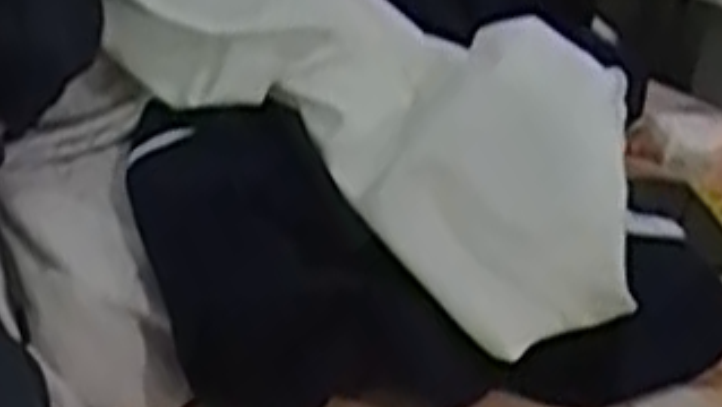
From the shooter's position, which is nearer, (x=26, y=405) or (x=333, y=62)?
(x=26, y=405)

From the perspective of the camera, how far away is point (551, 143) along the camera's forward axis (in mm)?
757

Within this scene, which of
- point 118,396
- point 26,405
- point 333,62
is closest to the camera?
point 26,405

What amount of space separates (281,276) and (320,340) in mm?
44

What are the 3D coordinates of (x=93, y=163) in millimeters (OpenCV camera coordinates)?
(-158, -23, 799)

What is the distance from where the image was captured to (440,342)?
0.806 metres

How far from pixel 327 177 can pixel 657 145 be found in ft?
1.548

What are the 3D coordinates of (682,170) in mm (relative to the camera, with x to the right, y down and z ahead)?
(268, -28, 1169)

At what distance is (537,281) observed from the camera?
775 mm

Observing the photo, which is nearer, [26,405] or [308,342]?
[26,405]

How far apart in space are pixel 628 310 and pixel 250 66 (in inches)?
10.54

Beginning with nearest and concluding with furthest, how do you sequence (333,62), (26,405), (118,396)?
(26,405)
(118,396)
(333,62)

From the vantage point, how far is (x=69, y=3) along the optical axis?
0.801 metres

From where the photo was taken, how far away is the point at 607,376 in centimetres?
84.0

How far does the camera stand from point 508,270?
0.765m

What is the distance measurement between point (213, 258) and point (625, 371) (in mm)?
263

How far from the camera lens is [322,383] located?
79.4 cm

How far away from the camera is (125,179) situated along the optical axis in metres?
0.785

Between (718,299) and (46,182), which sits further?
(718,299)

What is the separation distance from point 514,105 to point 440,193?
6.5cm

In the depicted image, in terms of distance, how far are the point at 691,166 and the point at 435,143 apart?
0.456 m

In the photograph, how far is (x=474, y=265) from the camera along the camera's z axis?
77.3 cm

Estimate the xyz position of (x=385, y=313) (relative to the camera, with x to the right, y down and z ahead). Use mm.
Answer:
(14, 64, 800)
